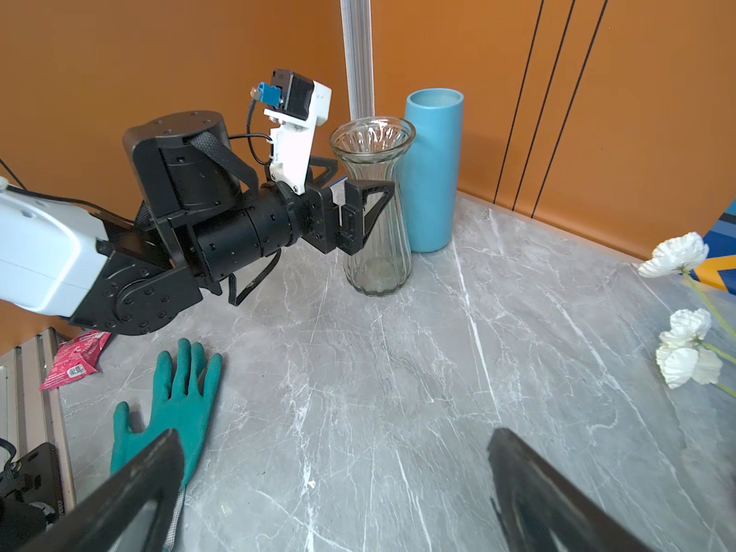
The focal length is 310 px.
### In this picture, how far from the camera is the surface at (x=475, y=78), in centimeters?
54.4 centimeters

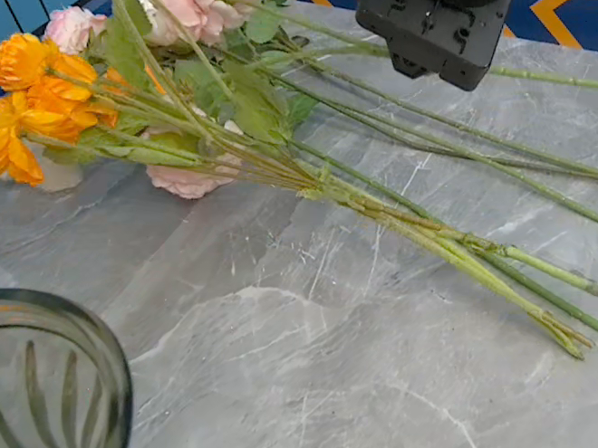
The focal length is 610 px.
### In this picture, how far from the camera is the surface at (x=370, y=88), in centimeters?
59.3 centimeters

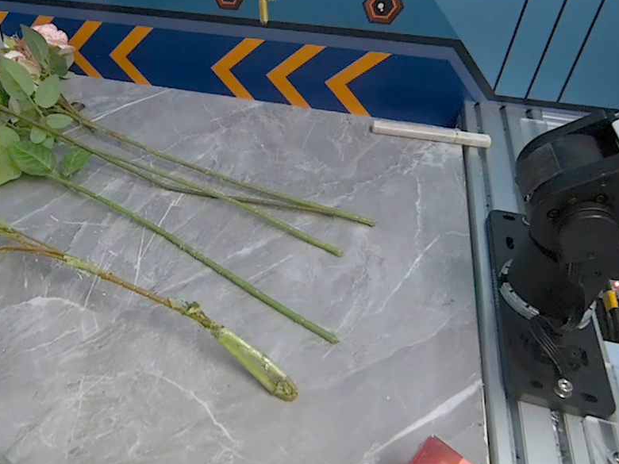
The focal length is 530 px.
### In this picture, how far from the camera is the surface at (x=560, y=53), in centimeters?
71.1 centimeters

